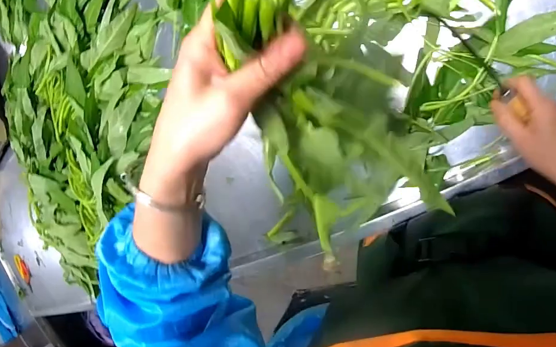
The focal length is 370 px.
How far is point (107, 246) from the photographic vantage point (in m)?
0.291

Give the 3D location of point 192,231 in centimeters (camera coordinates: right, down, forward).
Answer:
(-6.7, 4.6, 28.0)

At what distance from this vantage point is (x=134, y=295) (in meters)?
0.269

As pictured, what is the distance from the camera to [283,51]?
0.206m

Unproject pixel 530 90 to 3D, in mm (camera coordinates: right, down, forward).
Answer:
(238, -74, 285)

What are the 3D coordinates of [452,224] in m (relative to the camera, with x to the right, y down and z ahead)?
(0.186, 0.061, 0.370)

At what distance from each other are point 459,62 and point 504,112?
0.419ft

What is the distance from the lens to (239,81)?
203mm

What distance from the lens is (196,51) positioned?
0.202 metres

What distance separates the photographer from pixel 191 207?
0.875 feet

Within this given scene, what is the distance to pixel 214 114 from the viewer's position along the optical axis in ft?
0.669

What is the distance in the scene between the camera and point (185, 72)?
205 millimetres

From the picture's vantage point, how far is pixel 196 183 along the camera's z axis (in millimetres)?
258
